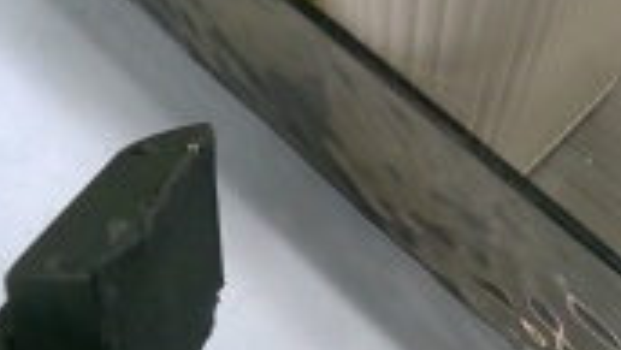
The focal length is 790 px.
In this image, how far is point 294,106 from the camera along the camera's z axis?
7.95 inches

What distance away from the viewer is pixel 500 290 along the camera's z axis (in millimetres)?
175

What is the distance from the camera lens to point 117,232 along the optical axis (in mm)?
78

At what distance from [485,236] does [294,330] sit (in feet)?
0.219

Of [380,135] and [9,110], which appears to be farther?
[9,110]

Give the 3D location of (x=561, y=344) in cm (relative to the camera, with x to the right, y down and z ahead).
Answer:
(5.5, 3.7, 16.9)

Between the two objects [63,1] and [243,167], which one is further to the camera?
[63,1]

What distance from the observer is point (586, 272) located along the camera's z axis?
0.136 metres

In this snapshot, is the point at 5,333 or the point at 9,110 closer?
the point at 5,333

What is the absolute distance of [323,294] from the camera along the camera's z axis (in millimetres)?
210

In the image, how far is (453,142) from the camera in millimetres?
142

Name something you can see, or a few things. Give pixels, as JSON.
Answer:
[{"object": "clear plastic bin", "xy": [489, 221]}]

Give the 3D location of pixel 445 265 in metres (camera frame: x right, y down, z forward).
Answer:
(0.034, 0.022, 0.193)

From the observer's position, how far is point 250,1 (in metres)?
0.176

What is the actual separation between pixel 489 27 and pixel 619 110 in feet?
0.363

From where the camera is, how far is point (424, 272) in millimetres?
210

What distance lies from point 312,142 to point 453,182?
0.062 metres

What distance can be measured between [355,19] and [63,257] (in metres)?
0.092
